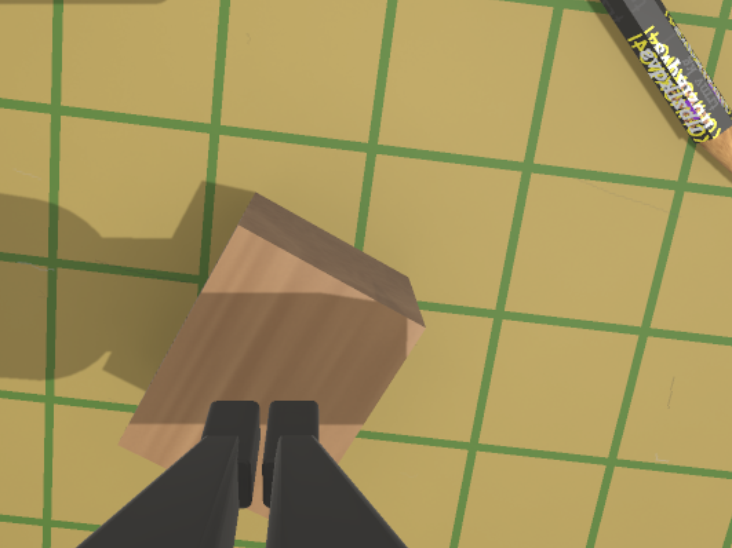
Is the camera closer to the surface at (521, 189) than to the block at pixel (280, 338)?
nope
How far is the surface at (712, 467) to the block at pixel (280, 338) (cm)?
13.5
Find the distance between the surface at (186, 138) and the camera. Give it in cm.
19.4
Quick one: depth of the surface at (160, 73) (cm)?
18.9
